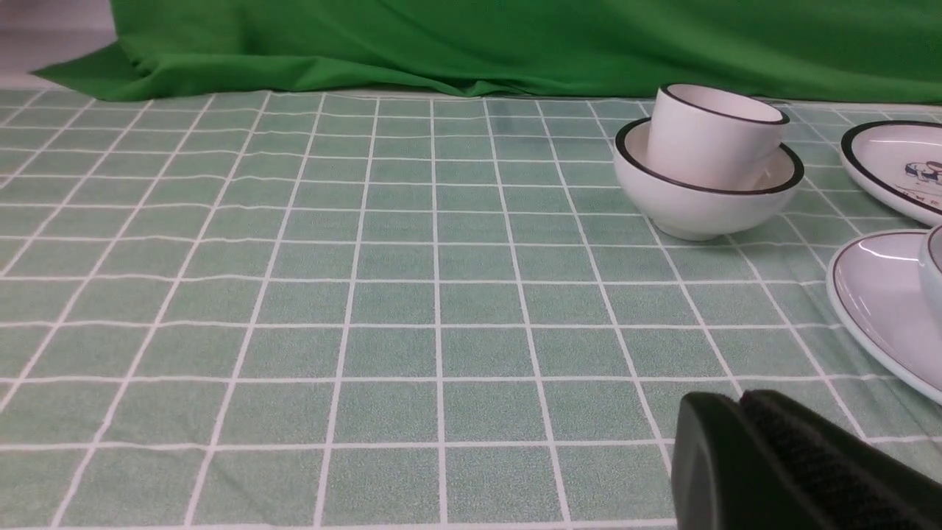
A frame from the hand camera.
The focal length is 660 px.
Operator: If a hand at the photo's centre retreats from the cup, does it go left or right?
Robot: left
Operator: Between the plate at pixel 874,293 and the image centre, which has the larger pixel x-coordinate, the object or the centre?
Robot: the object
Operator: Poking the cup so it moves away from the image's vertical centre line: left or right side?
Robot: left
